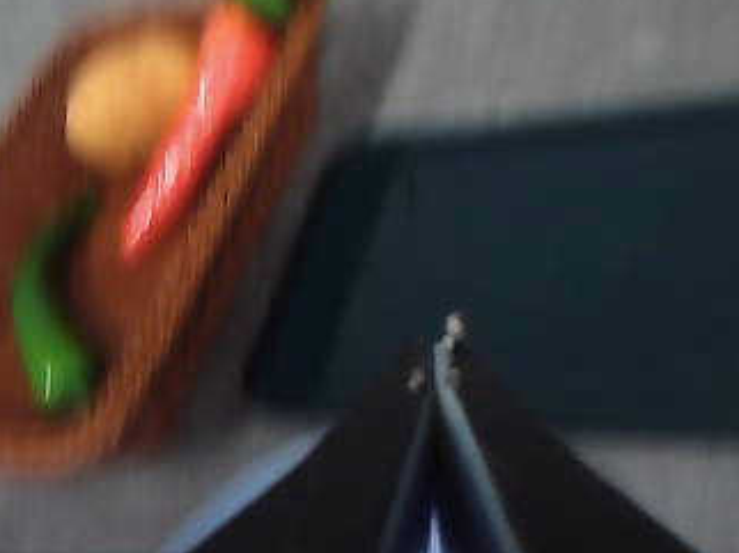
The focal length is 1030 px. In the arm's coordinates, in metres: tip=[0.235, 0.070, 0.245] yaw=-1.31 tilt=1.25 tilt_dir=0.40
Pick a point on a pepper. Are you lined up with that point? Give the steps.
Pepper: at (47, 320)
Spot straight below the gripper: below the image
Gap right in the image ≈ -0.280 m
Gap up in the image ≈ 0.252 m
Image right, in the arm's axes = (cos(yaw), sin(yaw)) = (cos(-1.31), sin(-1.31)) = (0.258, -0.966)
Image up, in the arm's axes = (-sin(yaw), cos(yaw)) = (0.966, 0.258)
Move = gap right × image right + gap up × image up = -0.280 × (0.258, -0.966) + 0.252 × (0.966, 0.258) = (0.171, 0.335) m
Target = tip + move = (0.235, 0.070) + (0.171, 0.335) = (0.406, 0.405) m
Distance to move = √(0.171² + 0.335²) = 0.376 m
Lined up (within 0.02 m)? 0.376 ≥ 0.02, so no
